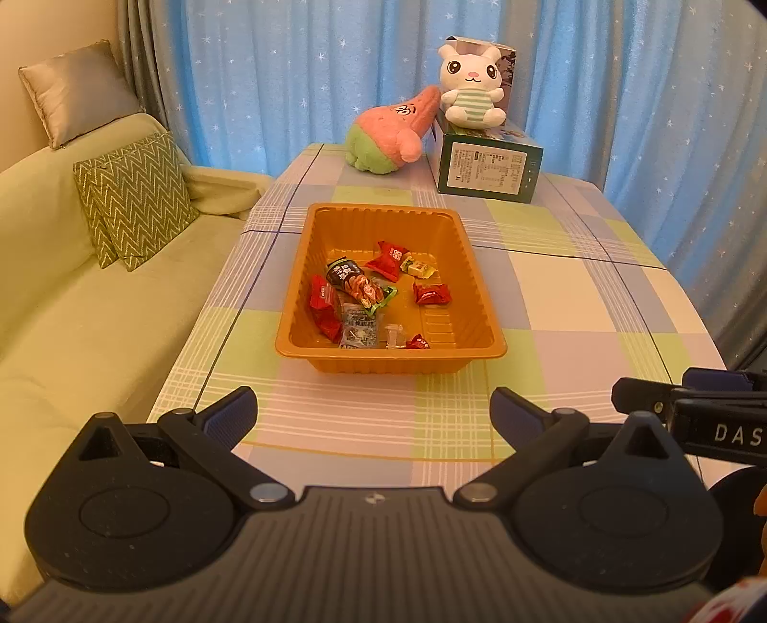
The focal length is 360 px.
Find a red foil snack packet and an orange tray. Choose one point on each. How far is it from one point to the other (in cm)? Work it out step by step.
Red foil snack packet: pixel (432, 293), depth ≈ 44.1 cm
Orange tray: pixel (461, 329), depth ≈ 39.9 cm
Gap across the image ≈ 5.1 cm
Depth gap = 44.1 − 39.9 = 4.2 cm
Straight-line distance = √(gap across the image² + depth gap²) = √(5.1² + 4.2²) = 6.6 cm
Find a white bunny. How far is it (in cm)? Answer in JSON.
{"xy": [470, 78], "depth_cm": 56.2}
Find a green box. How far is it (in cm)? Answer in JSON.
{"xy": [496, 163], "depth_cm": 62.9}
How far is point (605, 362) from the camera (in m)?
0.390
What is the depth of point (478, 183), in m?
0.660
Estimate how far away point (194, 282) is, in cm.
96.1
